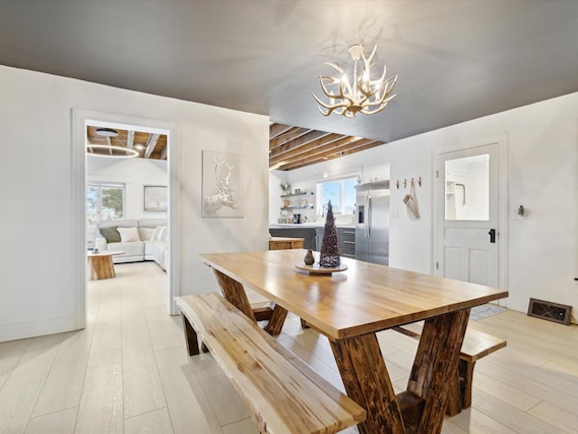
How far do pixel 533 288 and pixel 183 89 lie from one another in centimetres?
430

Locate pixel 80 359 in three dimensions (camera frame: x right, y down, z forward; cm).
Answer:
(-155, 106, 224)

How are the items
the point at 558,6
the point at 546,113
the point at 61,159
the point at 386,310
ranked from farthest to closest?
the point at 546,113 → the point at 61,159 → the point at 558,6 → the point at 386,310

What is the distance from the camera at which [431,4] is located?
176cm

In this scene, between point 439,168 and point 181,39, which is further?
point 439,168

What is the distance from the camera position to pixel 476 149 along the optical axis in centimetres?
388

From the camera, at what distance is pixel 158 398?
1.77 meters

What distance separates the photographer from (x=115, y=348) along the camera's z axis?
2.43 m

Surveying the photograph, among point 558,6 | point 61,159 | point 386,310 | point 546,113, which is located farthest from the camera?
point 546,113

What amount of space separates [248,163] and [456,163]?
112 inches

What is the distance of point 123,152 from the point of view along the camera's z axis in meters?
7.28

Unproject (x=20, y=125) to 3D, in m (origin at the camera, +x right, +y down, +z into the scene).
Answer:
(-2.32, -0.79, 2.59)

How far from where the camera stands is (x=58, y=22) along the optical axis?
1934 millimetres

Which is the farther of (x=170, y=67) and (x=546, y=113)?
(x=546, y=113)

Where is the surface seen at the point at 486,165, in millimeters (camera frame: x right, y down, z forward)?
(2485, -654, 3834)

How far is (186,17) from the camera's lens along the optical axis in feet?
6.23

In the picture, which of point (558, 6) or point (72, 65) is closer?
point (558, 6)

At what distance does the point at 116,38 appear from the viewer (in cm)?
210

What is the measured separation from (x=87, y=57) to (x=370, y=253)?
5132 mm

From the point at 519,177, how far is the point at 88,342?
4.68m

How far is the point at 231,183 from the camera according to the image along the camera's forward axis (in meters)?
3.59

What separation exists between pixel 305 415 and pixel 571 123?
3.84 m

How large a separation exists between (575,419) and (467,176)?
3.05m
